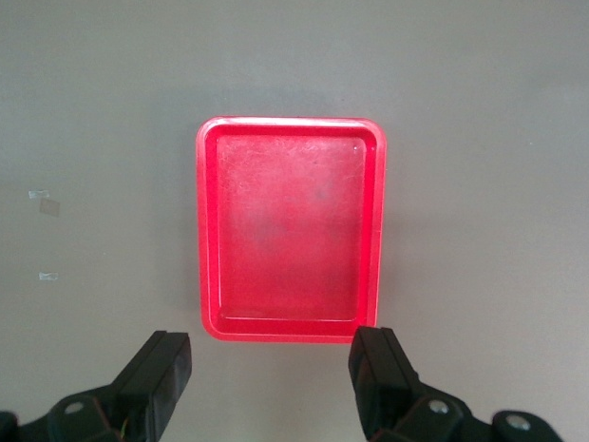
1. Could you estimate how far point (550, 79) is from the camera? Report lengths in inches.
20.1 inches
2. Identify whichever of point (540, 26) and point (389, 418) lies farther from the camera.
point (540, 26)
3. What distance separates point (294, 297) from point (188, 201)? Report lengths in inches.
8.7 inches
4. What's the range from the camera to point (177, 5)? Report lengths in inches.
20.0 inches
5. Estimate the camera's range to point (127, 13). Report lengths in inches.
20.2 inches
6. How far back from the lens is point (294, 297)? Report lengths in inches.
22.8 inches
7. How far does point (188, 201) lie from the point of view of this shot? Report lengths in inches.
21.9 inches
